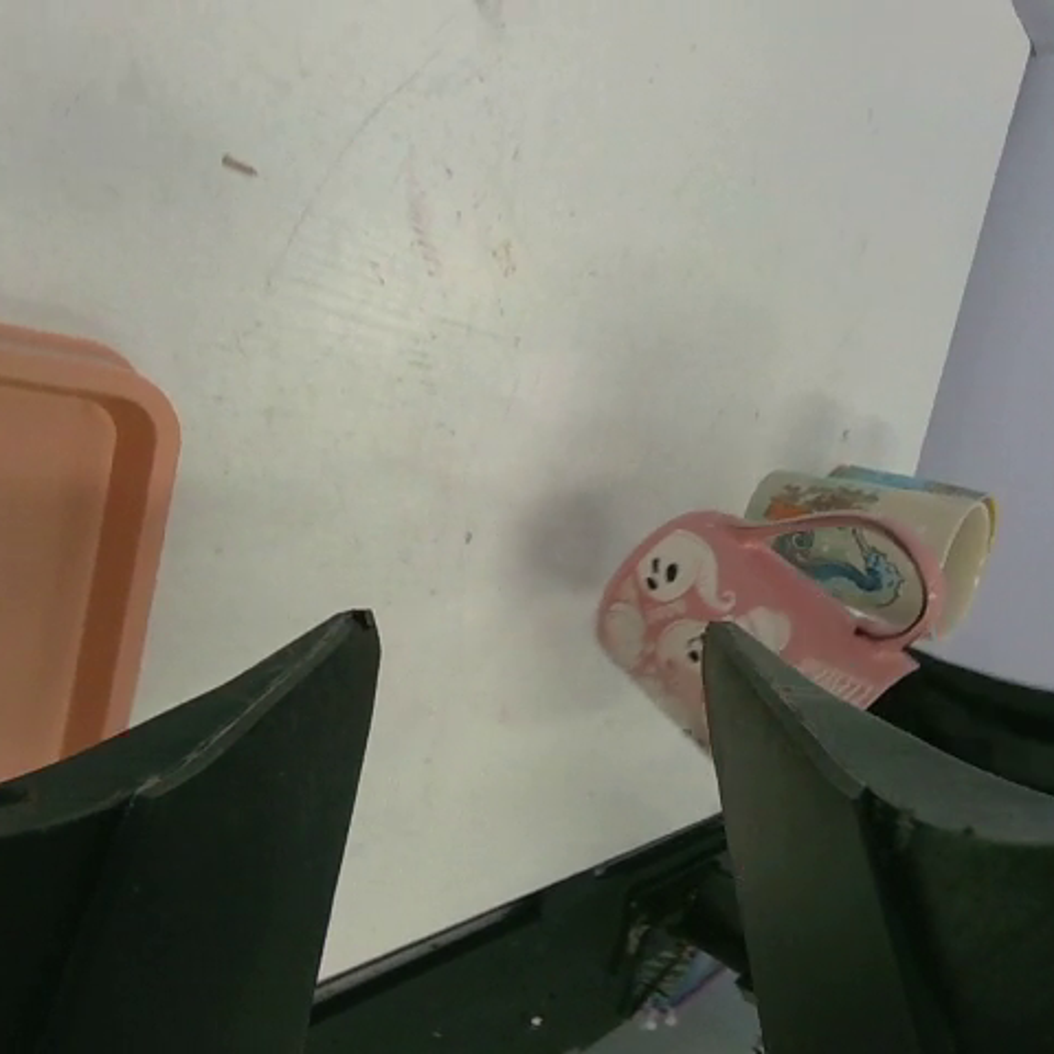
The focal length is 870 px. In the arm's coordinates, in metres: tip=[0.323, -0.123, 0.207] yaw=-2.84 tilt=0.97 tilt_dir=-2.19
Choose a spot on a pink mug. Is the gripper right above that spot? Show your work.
Pink mug: pixel (712, 604)
Spot straight below the gripper: (124, 458)
Error right in the image ≈ 0.182 m
Error up in the image ≈ -0.083 m
Image right, in the arm's axes = (cos(yaw), sin(yaw)) = (cos(-2.84), sin(-2.84)) = (-0.955, -0.297)
Image up, in the arm's axes = (-sin(yaw), cos(yaw)) = (0.297, -0.955)
Move = error right * image right + error up * image up = 0.182 * (-0.955, -0.297) + (-0.083) * (0.297, -0.955) = (-0.198, 0.025) m
New position = tip + move = (0.323, -0.123) + (-0.198, 0.025) = (0.125, -0.098) m
Distance to move = sqrt((-0.198)^2 + 0.025^2) = 0.200 m
Lined up (within 0.02 m)? 0.200 >= 0.02, so no
